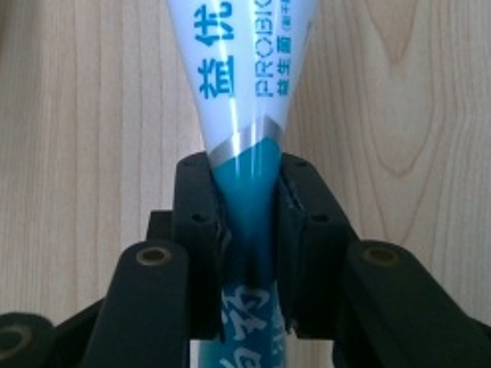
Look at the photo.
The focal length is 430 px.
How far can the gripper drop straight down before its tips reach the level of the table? ~6.0 cm
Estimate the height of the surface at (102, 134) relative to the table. ~0.0 cm
